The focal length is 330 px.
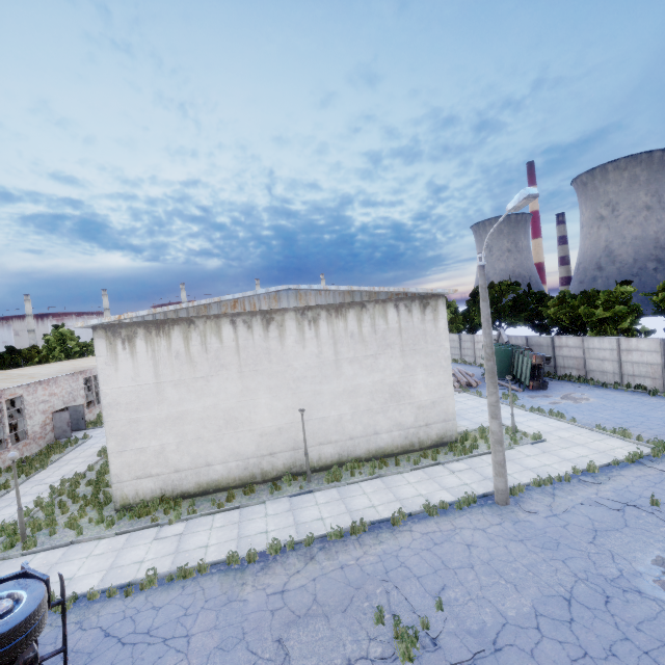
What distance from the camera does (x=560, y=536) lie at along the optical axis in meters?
10.0

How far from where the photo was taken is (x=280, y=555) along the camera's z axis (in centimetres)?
1042

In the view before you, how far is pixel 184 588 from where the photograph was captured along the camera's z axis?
9484mm

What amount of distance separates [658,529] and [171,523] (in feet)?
53.1

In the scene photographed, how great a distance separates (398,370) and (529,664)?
37.2 feet

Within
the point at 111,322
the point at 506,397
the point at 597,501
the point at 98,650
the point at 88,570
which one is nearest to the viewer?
the point at 98,650

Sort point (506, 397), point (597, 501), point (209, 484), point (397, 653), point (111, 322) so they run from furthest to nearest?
point (506, 397)
point (209, 484)
point (111, 322)
point (597, 501)
point (397, 653)

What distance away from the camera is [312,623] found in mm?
7855

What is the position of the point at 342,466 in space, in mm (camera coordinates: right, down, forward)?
(483, 6538, 16281)

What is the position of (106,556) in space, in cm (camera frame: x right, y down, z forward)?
(-767, 760, 1129)

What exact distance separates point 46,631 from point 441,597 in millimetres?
10043

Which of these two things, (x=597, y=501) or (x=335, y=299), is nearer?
(x=597, y=501)

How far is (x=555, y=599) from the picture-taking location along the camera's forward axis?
794cm

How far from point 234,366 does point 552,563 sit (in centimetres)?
1296

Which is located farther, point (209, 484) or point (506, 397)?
point (506, 397)

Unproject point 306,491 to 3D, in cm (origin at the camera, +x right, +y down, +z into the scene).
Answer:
(-112, 675, 1408)

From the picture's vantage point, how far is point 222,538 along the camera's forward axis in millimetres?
11602

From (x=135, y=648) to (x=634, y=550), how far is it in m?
13.1

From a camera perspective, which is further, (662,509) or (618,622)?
(662,509)

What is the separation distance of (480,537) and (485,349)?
6.00m

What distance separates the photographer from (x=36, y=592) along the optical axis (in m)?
6.21

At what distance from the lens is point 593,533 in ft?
32.8

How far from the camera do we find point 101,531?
1284 cm
